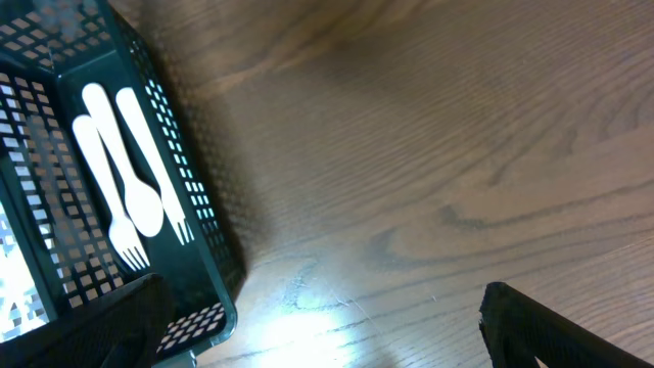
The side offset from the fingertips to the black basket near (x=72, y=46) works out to 23.2cm to the left.
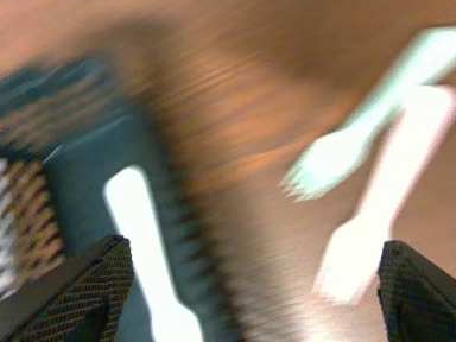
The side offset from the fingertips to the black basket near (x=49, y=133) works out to 15.4cm to the left.
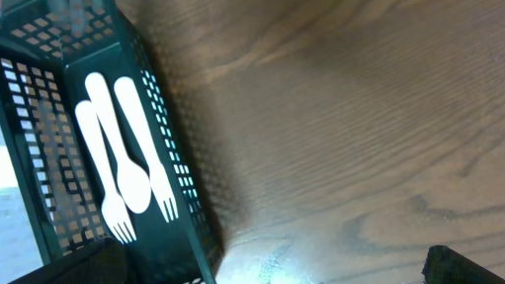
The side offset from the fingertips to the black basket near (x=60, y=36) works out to 20.9cm to the left.
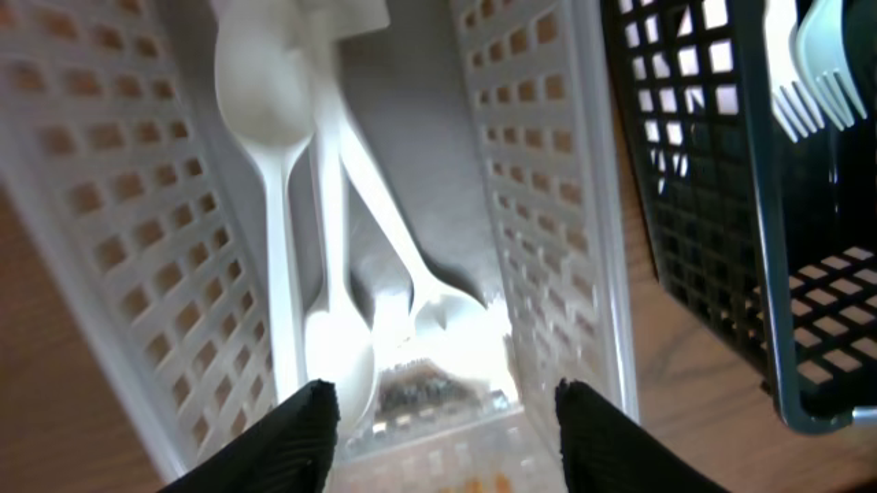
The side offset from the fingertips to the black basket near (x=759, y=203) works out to 8.7cm to the right.
